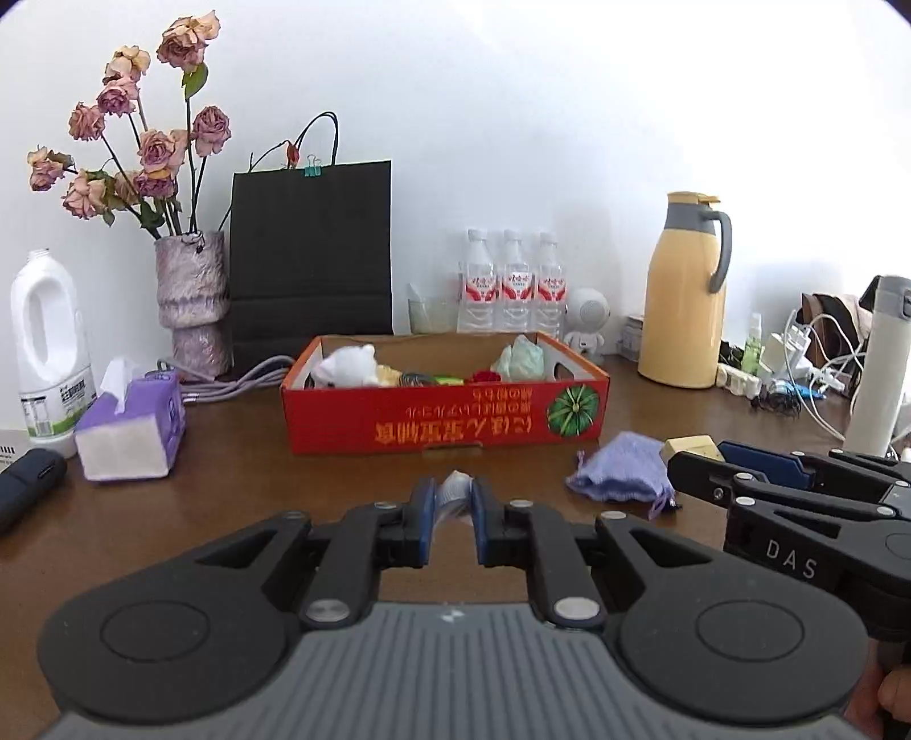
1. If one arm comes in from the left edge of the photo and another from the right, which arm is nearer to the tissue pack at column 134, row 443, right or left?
left
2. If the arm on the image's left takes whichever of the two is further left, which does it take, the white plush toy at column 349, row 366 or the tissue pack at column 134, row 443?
the tissue pack
